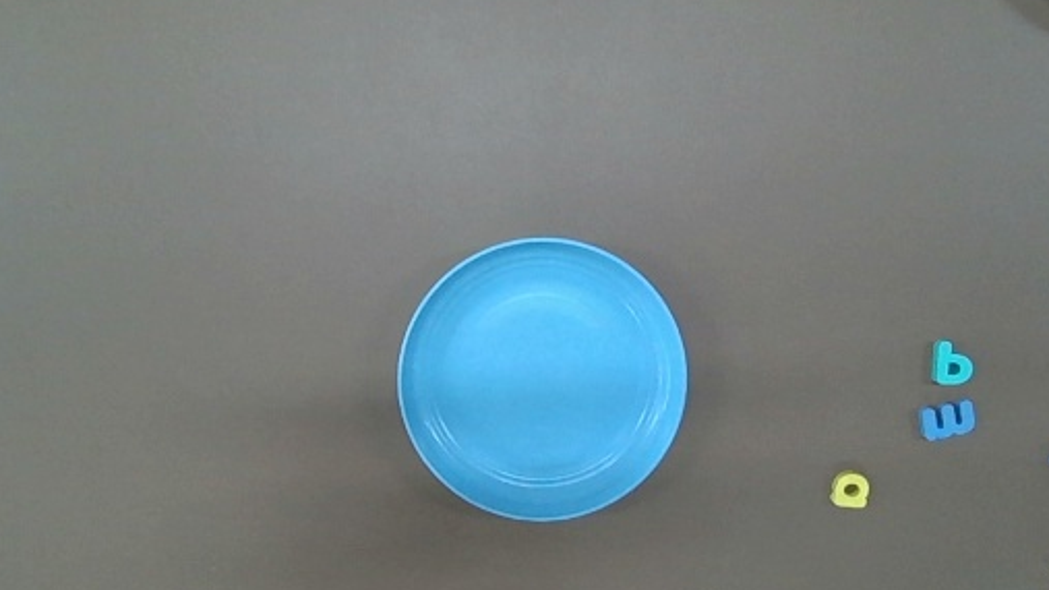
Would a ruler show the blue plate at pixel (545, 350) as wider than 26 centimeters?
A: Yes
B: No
B
